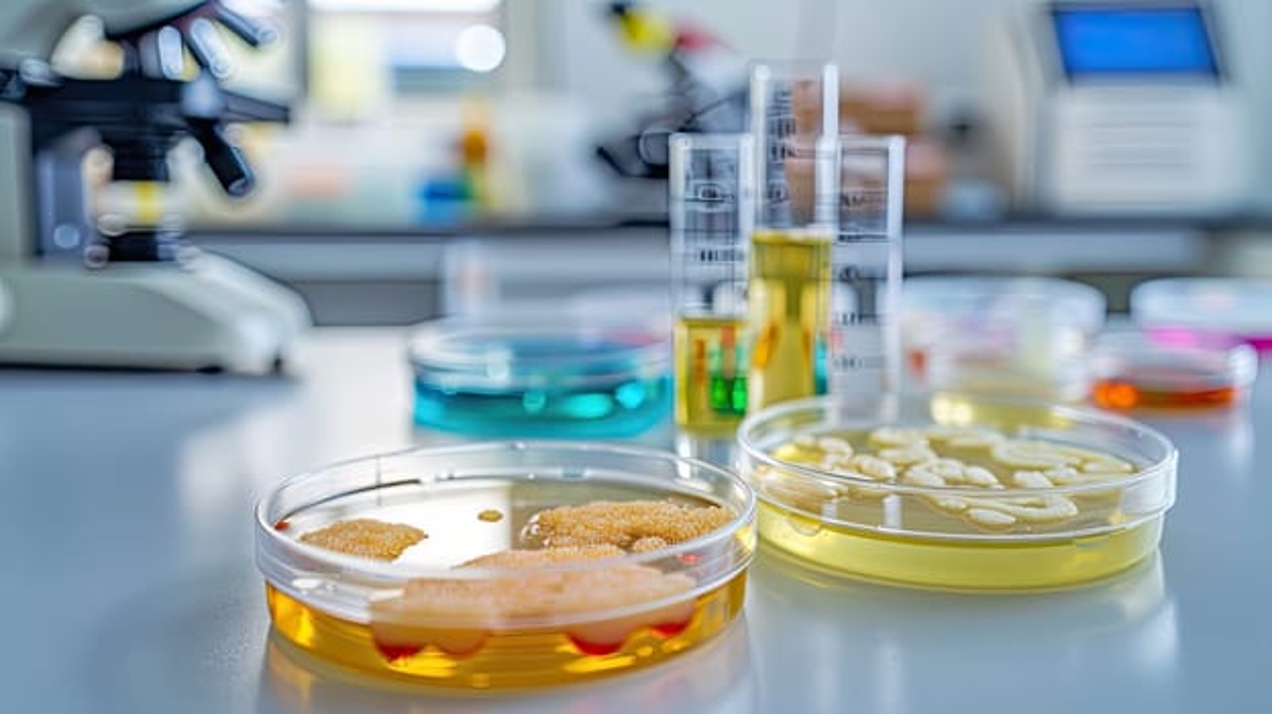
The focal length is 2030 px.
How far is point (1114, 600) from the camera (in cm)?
43.0
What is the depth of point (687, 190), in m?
0.58
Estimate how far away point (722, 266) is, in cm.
58.5
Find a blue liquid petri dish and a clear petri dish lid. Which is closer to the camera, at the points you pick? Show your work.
Blue liquid petri dish: at (541, 376), depth ~ 60.9 cm
Clear petri dish lid: at (504, 559), depth ~ 41.0 cm
Comparison: 41.0 < 60.9
Closer to the camera: clear petri dish lid
